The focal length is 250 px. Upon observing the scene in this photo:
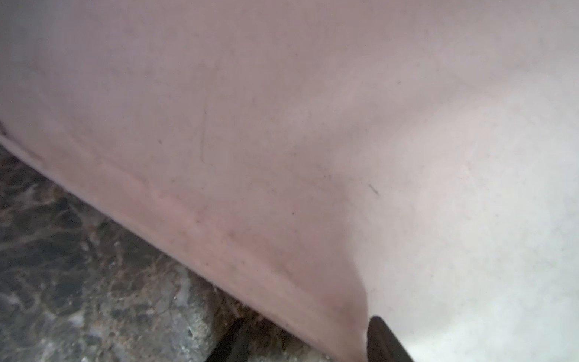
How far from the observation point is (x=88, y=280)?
9.0 centimetres

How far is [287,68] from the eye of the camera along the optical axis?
0.287ft

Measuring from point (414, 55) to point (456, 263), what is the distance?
75mm

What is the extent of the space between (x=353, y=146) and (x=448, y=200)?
4.1 cm

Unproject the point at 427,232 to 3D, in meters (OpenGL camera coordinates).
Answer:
(0.053, -0.018, -0.092)

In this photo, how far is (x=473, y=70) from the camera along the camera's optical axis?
8.7 cm

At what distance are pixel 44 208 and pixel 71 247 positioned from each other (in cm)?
1.4

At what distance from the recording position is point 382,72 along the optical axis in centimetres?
8.8

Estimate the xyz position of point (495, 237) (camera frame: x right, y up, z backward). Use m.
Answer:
(0.080, -0.021, -0.091)

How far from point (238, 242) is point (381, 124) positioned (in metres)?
0.065

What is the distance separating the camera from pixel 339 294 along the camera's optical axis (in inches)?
3.67

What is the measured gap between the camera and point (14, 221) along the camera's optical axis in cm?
8.7

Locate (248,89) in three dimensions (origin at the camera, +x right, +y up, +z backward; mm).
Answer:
(-14, 29, -87)

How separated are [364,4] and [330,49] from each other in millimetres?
18

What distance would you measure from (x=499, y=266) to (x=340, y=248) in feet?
0.213

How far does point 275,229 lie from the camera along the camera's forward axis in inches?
3.53

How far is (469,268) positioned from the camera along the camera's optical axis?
9.3 cm

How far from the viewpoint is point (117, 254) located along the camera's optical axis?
9.0 centimetres
